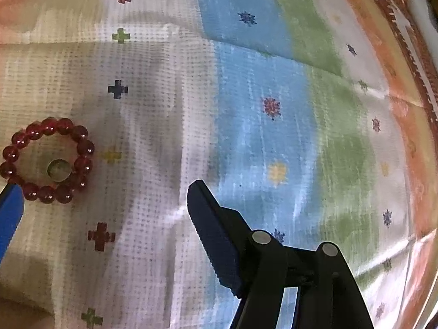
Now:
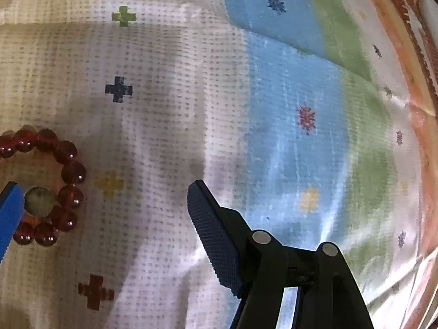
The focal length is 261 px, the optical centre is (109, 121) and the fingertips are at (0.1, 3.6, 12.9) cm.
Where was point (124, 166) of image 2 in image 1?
[122, 142]
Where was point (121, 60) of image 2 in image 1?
[118, 68]
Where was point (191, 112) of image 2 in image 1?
[172, 103]
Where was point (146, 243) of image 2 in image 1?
[139, 197]
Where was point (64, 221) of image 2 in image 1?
[78, 183]
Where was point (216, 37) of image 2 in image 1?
[191, 47]
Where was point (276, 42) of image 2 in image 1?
[242, 48]
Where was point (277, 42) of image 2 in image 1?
[243, 49]
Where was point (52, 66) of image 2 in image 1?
[68, 73]
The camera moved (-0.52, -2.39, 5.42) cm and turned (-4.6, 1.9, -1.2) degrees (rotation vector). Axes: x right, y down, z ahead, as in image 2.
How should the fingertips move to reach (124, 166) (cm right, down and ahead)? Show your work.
Match in image 1: (122, 142)
Lens distortion: small
Corrected for the turn = (122, 142) rotated by (4.6, -1.9, 1.2) degrees = (113, 121)
Parallax in y = 121 − 166 = -45 px
Pixels from centre = 121 − 121 = 0 px
Depth = (focal length × move down − pixels from centre × move ahead) / parallax = (261 × (-2.39) − 0 × 5.42) / (-45) = (-623.79 − 0) / (-45) = -623.79 / (-45) = 13.9 cm
Right of the camera = (x − centre x) × depth / focal length = (124 − 109) × 13.9 / 261 = 0.8 cm
Down from the camera = (y − centre y) × depth / focal length = (166 − 121) × 13.9 / 261 = 2.4 cm
From the fingertips = (right, down, depth) − fingertips = (0.8, 2.4, 13.9) − (0.1, 3.6, 12.9) = (0.7, -1.2, 1.0) cm
Would the fingertips close on that exact spot? maybe
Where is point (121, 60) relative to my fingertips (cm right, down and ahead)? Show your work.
Match in image 1: (118, 68)
Lens distortion: small
Corrected for the turn = (118, 68) rotated by (4.6, -1.9, 1.2) degrees = (111, 46)
Parallax in y = 46 − 60 = -14 px
Pixels from centre = 46 − 121 = -75 px
Depth = (focal length × move down − pixels from centre × move ahead) / parallax = (261 × (-2.39) − (-75) × 5.42) / (-14) = (-623.79 − (-406.5)) / (-14) = -217.29 / (-14) = 15.5 cm
Right of the camera = (x − centre x) × depth / focal length = (121 − 109) × 15.5 / 261 = 0.7 cm
Down from the camera = (y − centre y) × depth / focal length = (60 − 121) × 15.5 / 261 = -3.6 cm
From the fingertips = (right, down, depth) − fingertips = (0.7, -3.6, 15.5) − (0.1, 3.6, 12.9) = (0.6, -7.2, 2.6) cm
Would the fingertips close on that exact spot? no
